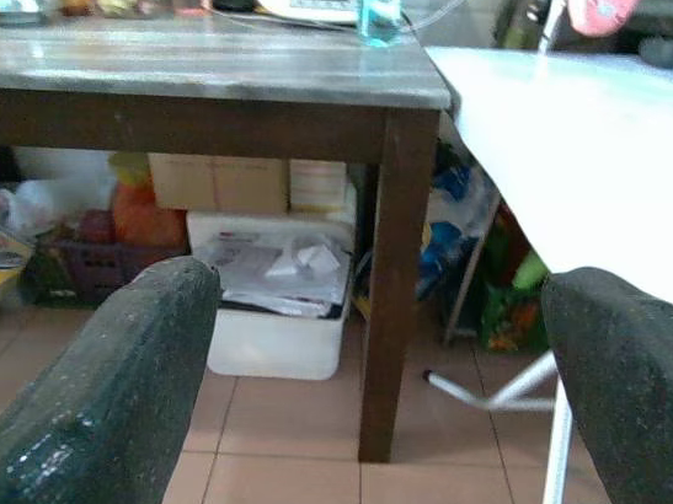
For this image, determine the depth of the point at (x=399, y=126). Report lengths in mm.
~591 mm

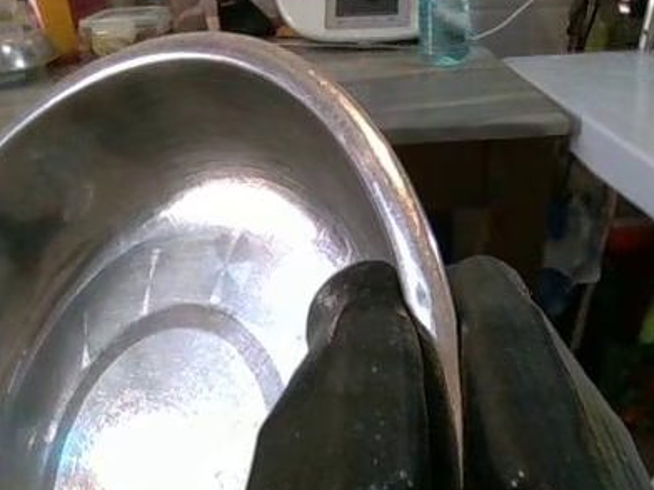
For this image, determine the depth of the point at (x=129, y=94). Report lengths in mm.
~144 mm

